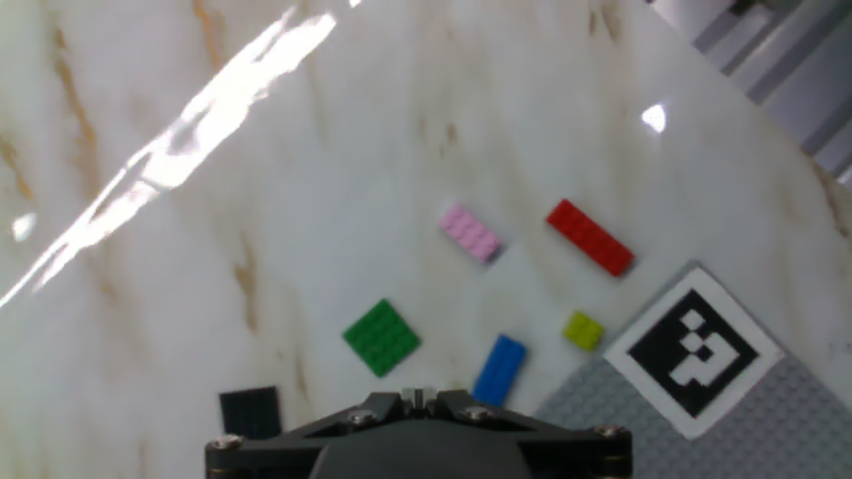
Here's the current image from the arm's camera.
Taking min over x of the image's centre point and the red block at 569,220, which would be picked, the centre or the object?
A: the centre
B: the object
A: the centre
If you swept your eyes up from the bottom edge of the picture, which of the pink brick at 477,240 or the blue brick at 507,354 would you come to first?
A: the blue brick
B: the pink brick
A: the blue brick
